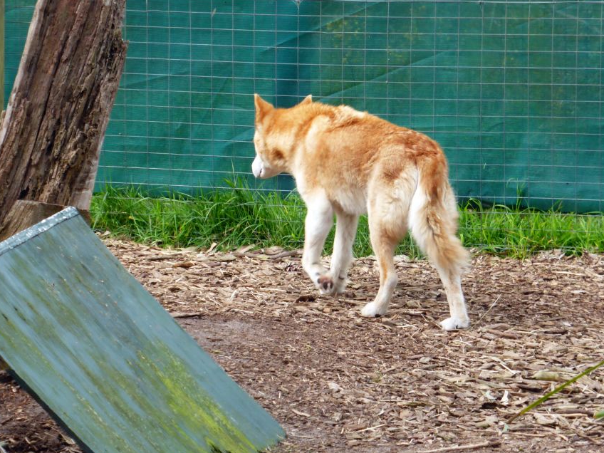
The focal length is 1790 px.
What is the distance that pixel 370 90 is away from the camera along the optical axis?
15617 millimetres

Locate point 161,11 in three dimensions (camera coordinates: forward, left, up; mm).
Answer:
(15661, 1231, 1879)

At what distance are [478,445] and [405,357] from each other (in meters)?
2.62

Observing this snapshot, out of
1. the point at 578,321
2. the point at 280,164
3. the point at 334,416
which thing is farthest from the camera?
the point at 280,164

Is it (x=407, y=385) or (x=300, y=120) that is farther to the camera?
(x=300, y=120)

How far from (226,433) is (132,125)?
9.53 meters

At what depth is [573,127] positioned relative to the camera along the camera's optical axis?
15335 millimetres

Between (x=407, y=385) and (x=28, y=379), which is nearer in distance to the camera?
(x=28, y=379)

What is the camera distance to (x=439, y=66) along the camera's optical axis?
1542 cm

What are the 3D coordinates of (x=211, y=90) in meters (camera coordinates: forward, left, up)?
(15.86, 0.81, 1.21)

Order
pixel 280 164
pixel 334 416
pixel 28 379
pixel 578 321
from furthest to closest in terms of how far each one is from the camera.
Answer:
pixel 280 164 → pixel 578 321 → pixel 334 416 → pixel 28 379

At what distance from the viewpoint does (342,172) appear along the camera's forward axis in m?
12.2

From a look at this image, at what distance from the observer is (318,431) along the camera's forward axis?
7.75 m

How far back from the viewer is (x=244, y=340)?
9.98m

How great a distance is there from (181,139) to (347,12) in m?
1.91

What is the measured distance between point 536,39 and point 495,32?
0.36 metres

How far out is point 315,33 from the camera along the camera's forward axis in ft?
50.9

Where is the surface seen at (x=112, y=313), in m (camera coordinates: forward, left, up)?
(6.66, 0.70, -0.32)

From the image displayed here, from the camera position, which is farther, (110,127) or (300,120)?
(110,127)

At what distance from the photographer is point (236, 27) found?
1564 centimetres

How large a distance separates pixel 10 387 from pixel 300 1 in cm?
806

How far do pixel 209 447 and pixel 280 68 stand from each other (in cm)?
947

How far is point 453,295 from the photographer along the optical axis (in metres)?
11.2
